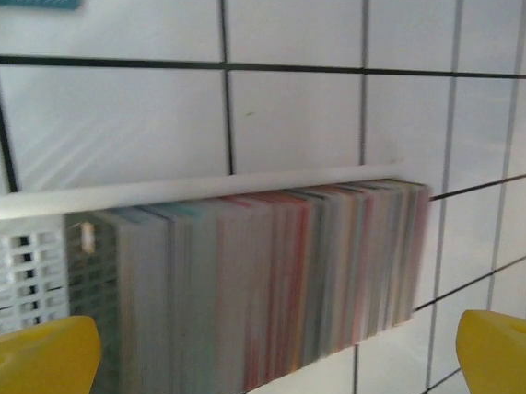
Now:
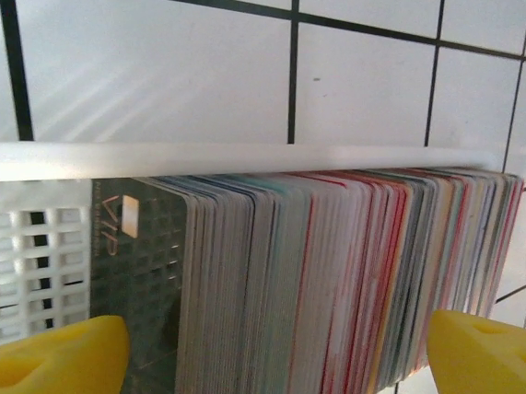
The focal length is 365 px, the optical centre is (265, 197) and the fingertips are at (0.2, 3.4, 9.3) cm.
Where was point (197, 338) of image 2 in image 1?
[133, 325]
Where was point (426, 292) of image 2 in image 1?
[340, 285]
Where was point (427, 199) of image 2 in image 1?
[329, 211]
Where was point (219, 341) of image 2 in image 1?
[152, 327]
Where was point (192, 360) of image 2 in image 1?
[130, 341]
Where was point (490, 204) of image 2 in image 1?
[397, 211]
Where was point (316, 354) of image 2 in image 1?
[238, 336]
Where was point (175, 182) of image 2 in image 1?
[120, 212]
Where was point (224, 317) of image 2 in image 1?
[154, 310]
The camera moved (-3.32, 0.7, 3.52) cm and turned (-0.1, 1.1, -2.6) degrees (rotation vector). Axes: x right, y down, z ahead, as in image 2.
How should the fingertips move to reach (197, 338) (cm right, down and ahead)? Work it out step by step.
In image 1: (133, 325)
Lens distortion: small
Without the rotation = (133, 325) rotated by (0.1, -1.1, 2.6) degrees = (119, 319)
Parallax in x = 119 − 197 = -78 px
Pixels from centre = 119 − 265 = -146 px
Depth = (focal length × move right − pixels from centre × move ahead) / parallax = (365 × (-3.32) − (-146) × 3.52) / (-78) = (-1211.8 − (-513.92)) / (-78) = -697.88 / (-78) = 8.9 cm
Right of the camera = (x − centre x) × depth / focal length = (197 − 265) × 8.9 / 365 = -1.7 cm
Down from the camera = (y − centre y) × depth / focal length = (338 − 197) × 8.9 / 365 = 3.4 cm
From the fingertips = (right, down, depth) − fingertips = (-1.7, 3.4, 8.9) − (0.2, 3.4, 9.3) = (-1.9, 0.0, -0.4) cm
If I closed now, would that point be between the fingertips? yes
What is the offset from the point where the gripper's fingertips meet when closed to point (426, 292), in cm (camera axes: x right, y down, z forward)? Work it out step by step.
In image 1: (340, 285)
Lens distortion: small
Without the rotation = (340, 285) rotated by (0.1, -1.1, 2.6) degrees = (329, 287)
Parallax in x = 329 − 426 = -97 px
Pixels from centre = 329 − 265 = 64 px
Depth = (focal length × move right − pixels from centre × move ahead) / parallax = (365 × (-3.32) − 64 × 3.52) / (-97) = (-1211.8 − 225.28) / (-97) = -1437.08 / (-97) = 14.8 cm
Right of the camera = (x − centre x) × depth / focal length = (426 − 265) × 14.8 / 365 = 6.5 cm
Down from the camera = (y − centre y) × depth / focal length = (292 − 197) × 14.8 / 365 = 3.9 cm
From the fingertips = (right, down, depth) − fingertips = (6.5, 3.9, 14.8) − (0.2, 3.4, 9.3) = (6.3, 0.5, 5.5) cm
If I closed now, would that point be between the fingertips? no
